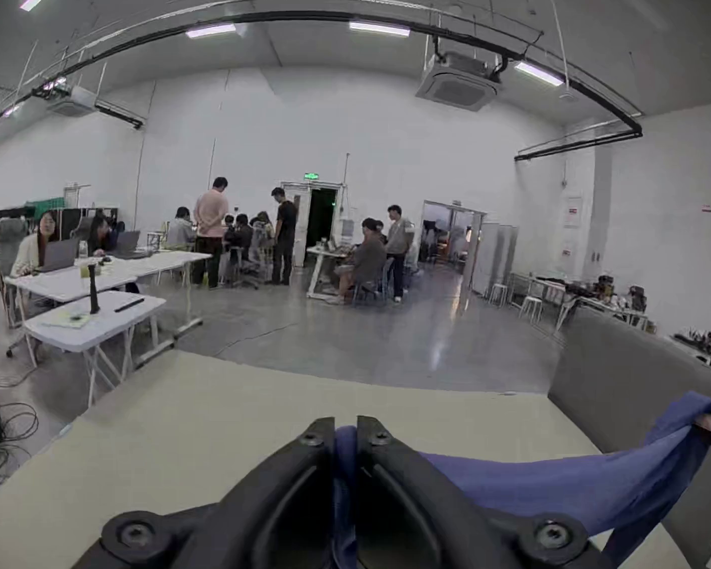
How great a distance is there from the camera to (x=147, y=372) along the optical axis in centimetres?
97.4

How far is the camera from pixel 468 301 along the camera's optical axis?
589.6cm

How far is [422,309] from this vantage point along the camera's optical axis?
15.710ft

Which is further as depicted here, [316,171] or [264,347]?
[316,171]

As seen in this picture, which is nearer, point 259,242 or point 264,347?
point 264,347

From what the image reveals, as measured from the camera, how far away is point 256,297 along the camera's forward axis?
13.342ft

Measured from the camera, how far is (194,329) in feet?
8.501

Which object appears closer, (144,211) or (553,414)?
(553,414)

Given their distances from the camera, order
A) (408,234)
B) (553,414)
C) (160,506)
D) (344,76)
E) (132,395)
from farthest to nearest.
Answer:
(344,76), (408,234), (553,414), (132,395), (160,506)

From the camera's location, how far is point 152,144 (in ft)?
19.846

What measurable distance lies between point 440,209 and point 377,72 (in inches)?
156.16

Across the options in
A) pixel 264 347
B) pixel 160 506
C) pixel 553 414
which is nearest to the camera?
pixel 160 506

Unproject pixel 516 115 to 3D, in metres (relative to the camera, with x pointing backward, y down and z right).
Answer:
(-6.288, -4.689, 4.502)

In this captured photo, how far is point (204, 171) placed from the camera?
250.59 inches

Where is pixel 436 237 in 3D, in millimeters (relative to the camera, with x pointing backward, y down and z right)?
(-7523, -1270, 2187)

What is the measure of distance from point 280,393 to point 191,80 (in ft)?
28.670

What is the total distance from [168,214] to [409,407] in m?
7.933

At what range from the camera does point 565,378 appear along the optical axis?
1.123 meters

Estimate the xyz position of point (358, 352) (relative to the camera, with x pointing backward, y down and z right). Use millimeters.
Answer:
(-2801, 681, 36)

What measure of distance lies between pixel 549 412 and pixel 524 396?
0.548 feet

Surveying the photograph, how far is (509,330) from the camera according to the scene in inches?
168.46

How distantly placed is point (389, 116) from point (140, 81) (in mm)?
7444

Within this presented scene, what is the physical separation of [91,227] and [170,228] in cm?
196.8
